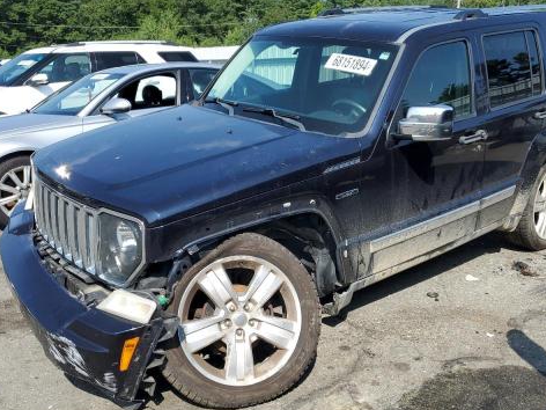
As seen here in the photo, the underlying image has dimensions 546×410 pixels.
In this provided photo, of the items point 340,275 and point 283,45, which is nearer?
point 340,275

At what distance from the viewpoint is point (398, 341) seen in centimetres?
416

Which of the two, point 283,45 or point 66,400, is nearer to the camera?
point 66,400

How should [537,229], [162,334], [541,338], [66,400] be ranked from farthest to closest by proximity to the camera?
[537,229]
[541,338]
[66,400]
[162,334]

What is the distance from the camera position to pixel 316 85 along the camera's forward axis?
425cm

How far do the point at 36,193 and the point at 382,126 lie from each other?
7.17 ft

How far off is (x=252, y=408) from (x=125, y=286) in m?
0.98

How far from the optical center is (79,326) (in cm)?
294

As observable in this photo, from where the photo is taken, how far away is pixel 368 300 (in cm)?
479

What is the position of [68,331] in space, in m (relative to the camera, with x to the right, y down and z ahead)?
(-0.95, 0.59, 2.96)

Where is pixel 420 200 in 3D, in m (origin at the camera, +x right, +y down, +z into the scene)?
(0.97, -0.03, 4.15)

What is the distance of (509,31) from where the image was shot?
4874mm

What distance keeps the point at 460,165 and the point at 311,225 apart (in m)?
1.37

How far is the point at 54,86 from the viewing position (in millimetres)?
9677

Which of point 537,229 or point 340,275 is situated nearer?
point 340,275

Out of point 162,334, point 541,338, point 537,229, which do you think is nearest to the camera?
point 162,334

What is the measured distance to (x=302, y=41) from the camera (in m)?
4.64

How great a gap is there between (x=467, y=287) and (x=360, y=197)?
1.77 m

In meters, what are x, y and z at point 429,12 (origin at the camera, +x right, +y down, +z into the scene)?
(1.22, -1.50, 4.91)

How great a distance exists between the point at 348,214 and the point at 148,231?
1299mm

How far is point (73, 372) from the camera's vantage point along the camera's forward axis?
10.1 ft

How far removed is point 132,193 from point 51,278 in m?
0.72

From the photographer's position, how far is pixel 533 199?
535 centimetres
